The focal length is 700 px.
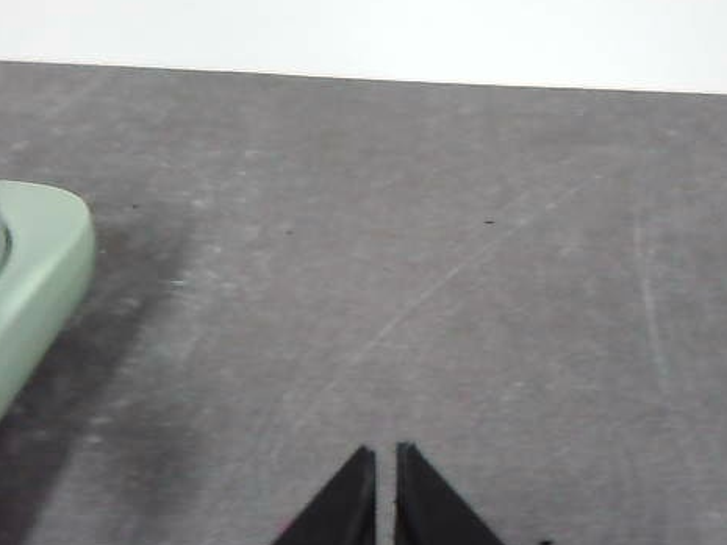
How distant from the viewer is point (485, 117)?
2.003 feet

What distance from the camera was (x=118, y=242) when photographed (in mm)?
411

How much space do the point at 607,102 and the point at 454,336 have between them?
0.406 m

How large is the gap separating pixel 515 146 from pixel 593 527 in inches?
14.46

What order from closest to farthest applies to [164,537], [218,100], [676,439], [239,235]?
1. [164,537]
2. [676,439]
3. [239,235]
4. [218,100]

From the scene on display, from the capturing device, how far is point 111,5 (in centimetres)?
67.6

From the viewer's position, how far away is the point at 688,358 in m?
0.333

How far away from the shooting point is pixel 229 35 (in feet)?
2.237

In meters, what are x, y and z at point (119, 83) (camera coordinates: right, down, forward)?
(-0.219, -0.170, 0.651)

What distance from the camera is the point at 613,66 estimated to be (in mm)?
669

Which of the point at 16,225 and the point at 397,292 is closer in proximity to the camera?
the point at 16,225

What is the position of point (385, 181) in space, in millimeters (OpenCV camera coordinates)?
(15, -63, 494)

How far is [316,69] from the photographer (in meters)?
0.692

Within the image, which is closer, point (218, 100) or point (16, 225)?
point (16, 225)

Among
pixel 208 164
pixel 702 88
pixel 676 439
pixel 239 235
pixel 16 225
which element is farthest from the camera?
pixel 702 88

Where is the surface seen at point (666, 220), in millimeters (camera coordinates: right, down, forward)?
(196, -33, 454)

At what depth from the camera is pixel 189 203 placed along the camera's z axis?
45.7 cm

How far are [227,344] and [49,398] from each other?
7.8 cm

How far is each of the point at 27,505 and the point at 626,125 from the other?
20.99 inches

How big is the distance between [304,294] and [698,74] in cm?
49.6

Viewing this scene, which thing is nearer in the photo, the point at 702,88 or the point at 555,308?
the point at 555,308

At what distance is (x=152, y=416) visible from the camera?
0.955 feet

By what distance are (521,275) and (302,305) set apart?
124mm
